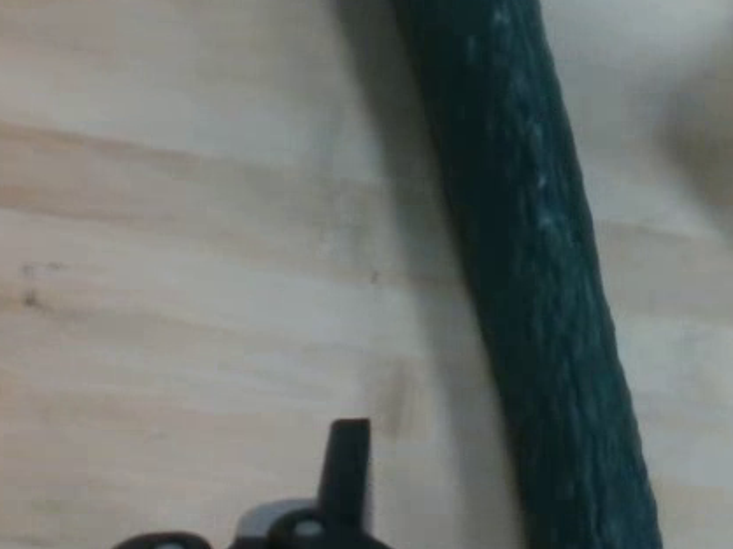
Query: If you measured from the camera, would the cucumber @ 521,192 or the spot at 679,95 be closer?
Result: cucumber @ 521,192
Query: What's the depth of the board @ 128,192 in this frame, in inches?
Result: 12.1
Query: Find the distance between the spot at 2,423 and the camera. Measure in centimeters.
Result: 29.5
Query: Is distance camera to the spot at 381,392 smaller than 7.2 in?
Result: Nope
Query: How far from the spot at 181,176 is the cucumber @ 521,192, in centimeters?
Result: 9.9
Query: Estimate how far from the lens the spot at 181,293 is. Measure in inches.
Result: 12.0
